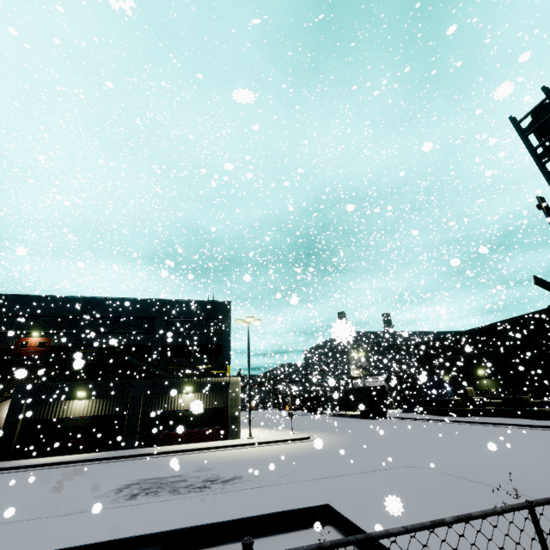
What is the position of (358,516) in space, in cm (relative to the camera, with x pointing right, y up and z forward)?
(208, -599, 681)

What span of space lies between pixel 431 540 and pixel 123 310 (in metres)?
34.2

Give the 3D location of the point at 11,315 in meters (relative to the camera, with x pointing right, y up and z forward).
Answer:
(-28.21, -4.37, 29.45)

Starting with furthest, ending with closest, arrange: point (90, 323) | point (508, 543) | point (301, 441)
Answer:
point (90, 323) > point (301, 441) > point (508, 543)

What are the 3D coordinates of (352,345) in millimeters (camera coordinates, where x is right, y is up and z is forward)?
(15864, -14286, 56094)

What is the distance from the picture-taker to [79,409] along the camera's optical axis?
69.8 feet

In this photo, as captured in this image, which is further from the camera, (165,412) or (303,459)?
(165,412)

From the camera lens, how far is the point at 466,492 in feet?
26.1

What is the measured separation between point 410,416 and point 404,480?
97.0ft

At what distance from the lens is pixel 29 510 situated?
9547 mm

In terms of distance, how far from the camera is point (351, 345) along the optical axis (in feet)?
184

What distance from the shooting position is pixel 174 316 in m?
33.7

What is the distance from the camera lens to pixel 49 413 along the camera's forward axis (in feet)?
67.9

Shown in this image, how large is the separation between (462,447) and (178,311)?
1168 inches

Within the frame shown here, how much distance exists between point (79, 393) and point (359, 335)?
160 ft

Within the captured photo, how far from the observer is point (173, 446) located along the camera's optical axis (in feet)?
68.4

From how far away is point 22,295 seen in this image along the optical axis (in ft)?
99.8

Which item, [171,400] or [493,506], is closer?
[493,506]

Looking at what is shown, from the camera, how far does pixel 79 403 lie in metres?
21.4

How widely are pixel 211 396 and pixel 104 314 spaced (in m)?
17.3

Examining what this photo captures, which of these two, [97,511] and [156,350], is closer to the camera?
[97,511]

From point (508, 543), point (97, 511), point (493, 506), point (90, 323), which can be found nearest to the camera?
point (97, 511)

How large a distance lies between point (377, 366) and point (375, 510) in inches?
2086
